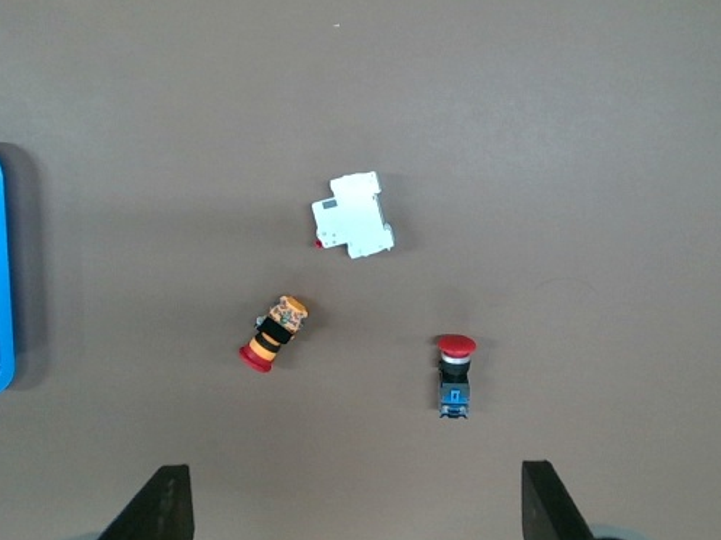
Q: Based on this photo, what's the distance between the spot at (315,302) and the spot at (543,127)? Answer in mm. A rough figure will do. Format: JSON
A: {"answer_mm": 286}
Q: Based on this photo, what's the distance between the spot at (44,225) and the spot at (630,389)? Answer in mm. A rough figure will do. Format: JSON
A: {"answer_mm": 633}
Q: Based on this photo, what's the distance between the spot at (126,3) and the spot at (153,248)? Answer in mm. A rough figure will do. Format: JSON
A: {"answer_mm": 238}
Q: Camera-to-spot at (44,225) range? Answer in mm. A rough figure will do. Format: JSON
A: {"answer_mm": 597}
